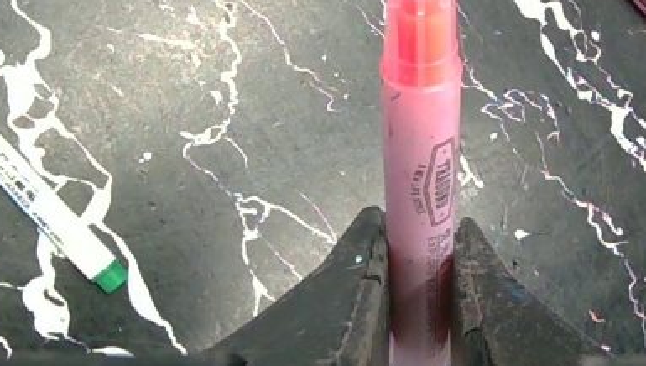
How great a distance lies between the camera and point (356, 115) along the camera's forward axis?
282 mm

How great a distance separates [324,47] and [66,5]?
90 mm

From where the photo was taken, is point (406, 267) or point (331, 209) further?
point (331, 209)

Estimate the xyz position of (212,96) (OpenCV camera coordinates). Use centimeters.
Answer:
(-3.9, -3.1, 26.7)

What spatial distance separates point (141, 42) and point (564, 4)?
7.06 inches

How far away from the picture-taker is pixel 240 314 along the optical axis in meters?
0.268

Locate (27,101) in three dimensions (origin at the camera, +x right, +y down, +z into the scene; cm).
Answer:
(-9.5, -2.7, 25.1)

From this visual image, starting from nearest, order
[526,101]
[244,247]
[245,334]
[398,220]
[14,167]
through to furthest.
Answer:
[245,334] < [398,220] < [14,167] < [244,247] < [526,101]

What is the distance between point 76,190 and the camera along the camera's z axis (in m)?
0.255

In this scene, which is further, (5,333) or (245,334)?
(5,333)

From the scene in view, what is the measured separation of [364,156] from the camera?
0.926ft

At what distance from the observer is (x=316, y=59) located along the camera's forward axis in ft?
0.913

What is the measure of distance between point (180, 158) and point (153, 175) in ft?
0.035

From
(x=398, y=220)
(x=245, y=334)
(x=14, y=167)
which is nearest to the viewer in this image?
(x=245, y=334)

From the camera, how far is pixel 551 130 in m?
0.306

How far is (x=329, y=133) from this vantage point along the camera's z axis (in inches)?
10.98

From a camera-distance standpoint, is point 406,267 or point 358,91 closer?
point 406,267

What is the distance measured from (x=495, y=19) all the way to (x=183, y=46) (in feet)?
0.423

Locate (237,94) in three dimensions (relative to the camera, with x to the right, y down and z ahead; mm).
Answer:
(-30, -32, 269)

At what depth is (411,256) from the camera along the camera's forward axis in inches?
4.58

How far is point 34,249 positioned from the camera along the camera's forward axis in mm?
251

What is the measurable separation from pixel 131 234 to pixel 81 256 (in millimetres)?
18

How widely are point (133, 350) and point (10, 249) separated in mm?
51
